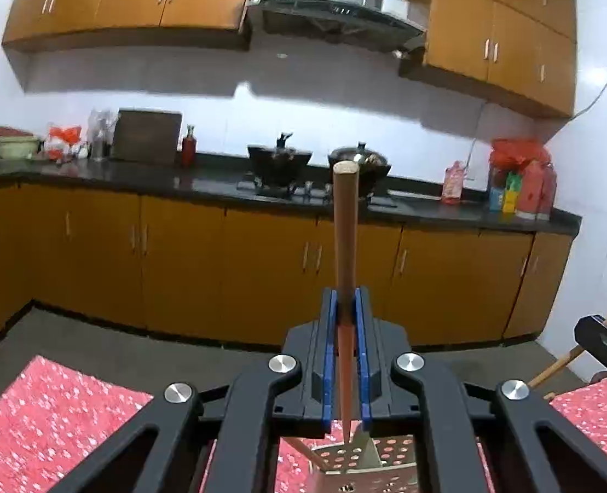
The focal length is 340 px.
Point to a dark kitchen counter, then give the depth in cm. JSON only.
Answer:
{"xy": [155, 179], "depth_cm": 139.8}

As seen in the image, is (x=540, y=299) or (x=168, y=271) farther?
(x=540, y=299)

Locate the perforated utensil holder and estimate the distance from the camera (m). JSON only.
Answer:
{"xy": [363, 486], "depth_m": 0.257}

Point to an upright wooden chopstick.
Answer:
[345,239]

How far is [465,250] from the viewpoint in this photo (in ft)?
4.901

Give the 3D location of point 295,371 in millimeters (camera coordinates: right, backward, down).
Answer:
(-2, -79, 31)

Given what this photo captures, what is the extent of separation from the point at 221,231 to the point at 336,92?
1030 mm

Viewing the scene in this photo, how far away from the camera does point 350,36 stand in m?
1.521

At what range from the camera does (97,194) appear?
1276 millimetres

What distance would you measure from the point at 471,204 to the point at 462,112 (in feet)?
1.939

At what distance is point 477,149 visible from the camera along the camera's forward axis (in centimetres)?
190.5

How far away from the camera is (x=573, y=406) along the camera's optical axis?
1.506 feet

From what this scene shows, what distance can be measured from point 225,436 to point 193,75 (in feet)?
6.522

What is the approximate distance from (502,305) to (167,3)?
7.711 feet

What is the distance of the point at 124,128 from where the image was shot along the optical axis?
5.464 ft

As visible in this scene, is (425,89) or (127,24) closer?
(127,24)

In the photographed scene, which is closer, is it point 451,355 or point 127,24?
point 127,24

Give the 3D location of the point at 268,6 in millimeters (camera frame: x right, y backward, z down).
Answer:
(-190, -1223, -1050)

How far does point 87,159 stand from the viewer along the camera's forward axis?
1.629 metres

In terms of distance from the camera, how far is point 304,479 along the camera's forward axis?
1.191ft
